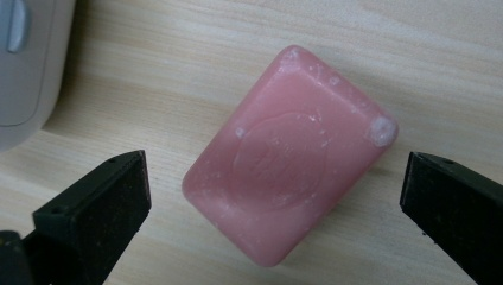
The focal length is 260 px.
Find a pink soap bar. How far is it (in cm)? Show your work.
Position in the image: (306, 133)
Endpoints: (219, 228), (349, 82)
Size in the image = √((349 - 219)² + (228 - 82)²) = 195 px
Physical size ≈ 7.6 cm
Depth = focal length × physical size / size in the image = 260 × 7.6 / 195 = 10.1 cm
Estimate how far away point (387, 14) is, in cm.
11.2
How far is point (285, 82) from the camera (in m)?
0.095
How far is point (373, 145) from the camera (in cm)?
9.0
